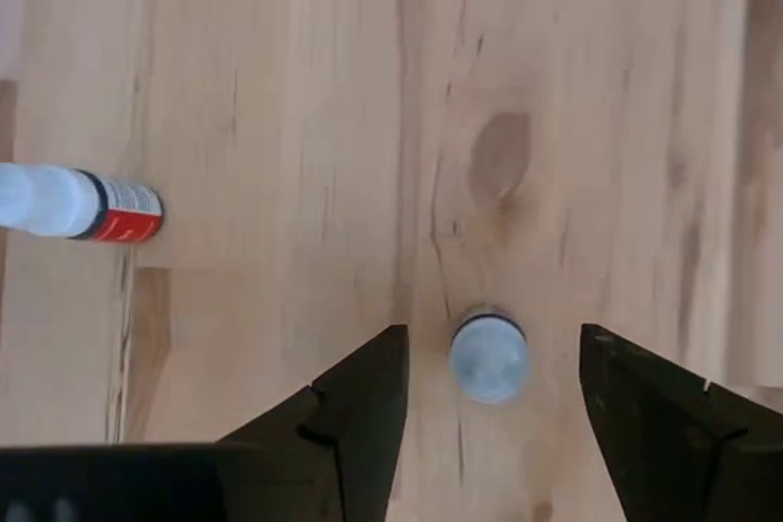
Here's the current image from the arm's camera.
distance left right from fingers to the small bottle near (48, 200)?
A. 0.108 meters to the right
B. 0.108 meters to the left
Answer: B
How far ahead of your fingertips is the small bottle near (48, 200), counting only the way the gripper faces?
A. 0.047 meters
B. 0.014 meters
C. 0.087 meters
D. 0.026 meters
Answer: B
